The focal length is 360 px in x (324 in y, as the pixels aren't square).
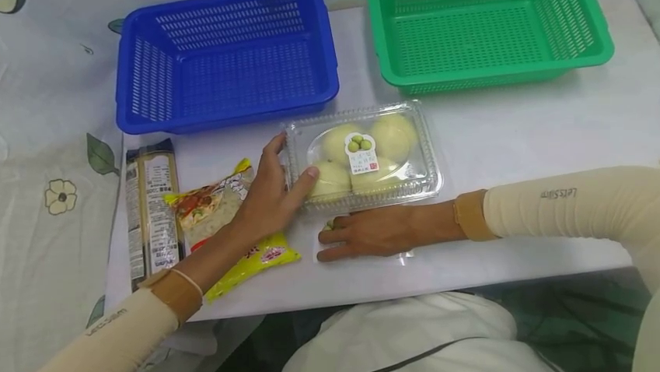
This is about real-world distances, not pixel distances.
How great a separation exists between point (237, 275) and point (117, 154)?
0.324 metres

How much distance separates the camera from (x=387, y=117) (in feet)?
1.738

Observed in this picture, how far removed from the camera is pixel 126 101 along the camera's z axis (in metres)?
0.572

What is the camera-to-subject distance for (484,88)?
1.929 feet

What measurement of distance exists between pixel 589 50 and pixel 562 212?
36.5 centimetres

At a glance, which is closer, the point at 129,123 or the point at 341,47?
the point at 129,123

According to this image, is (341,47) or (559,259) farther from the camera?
(341,47)

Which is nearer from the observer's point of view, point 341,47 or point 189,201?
point 189,201

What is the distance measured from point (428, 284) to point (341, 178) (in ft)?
0.732

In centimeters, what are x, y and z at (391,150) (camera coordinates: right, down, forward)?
(9.2, -5.8, 51.9)

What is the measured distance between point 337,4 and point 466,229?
54.6 cm

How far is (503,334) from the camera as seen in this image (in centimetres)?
54.5

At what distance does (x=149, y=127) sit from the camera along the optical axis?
59.5 cm

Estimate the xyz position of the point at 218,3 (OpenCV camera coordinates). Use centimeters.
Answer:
(-20.0, -36.2, 63.0)

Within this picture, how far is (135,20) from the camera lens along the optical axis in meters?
0.617

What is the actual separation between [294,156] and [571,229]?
0.355 meters

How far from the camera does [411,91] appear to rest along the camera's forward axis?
0.597 meters

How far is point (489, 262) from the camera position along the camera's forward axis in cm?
52.9

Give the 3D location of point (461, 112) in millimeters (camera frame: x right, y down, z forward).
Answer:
(228, -141, 591)

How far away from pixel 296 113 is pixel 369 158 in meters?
0.201

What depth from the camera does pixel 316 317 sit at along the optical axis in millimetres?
651
